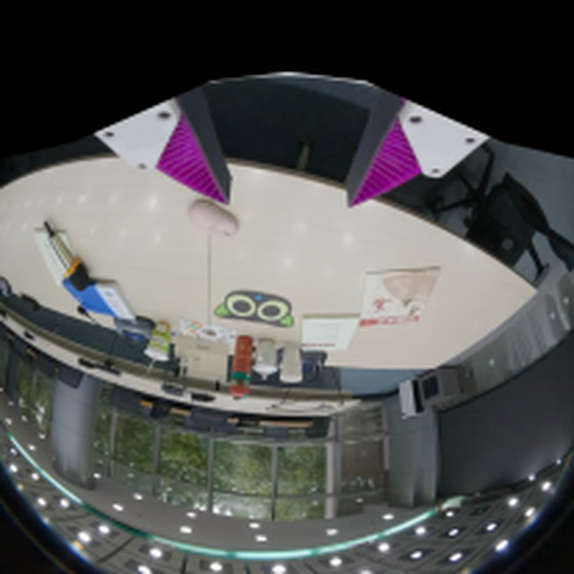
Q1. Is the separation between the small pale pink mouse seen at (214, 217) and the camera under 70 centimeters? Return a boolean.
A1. true

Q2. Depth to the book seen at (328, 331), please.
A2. about 80.4 centimeters

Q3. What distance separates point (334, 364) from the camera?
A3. about 110.3 centimeters

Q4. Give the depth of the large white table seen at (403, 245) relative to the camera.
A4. about 50.1 centimeters

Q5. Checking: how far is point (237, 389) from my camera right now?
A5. about 75.2 centimeters

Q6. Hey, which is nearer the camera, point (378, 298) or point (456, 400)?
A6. point (378, 298)

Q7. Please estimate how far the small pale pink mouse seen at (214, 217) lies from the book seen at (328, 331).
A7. about 54.1 centimeters

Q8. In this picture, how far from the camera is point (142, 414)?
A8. about 396.7 centimeters

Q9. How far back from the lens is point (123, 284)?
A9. about 64.0 centimeters

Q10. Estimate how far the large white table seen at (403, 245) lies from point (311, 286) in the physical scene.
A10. about 25.6 centimeters

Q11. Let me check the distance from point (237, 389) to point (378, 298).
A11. about 53.8 centimeters

